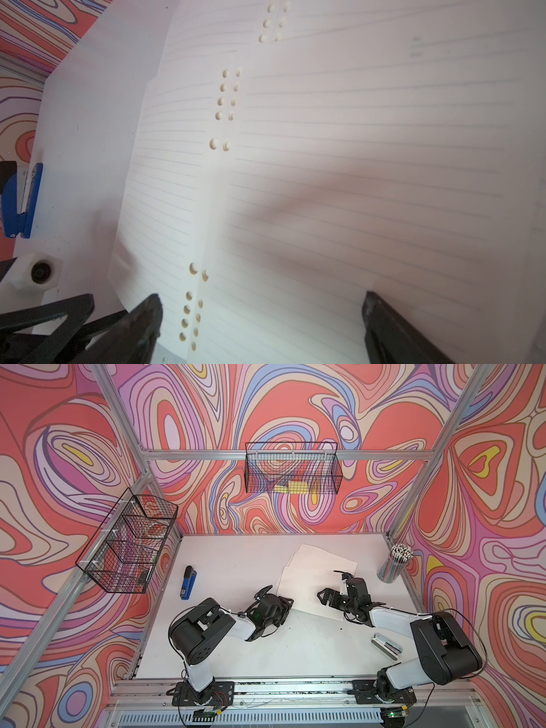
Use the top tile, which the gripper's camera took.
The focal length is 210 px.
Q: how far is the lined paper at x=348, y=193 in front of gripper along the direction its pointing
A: About 3 cm
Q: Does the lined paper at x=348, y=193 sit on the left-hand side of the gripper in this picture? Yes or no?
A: No
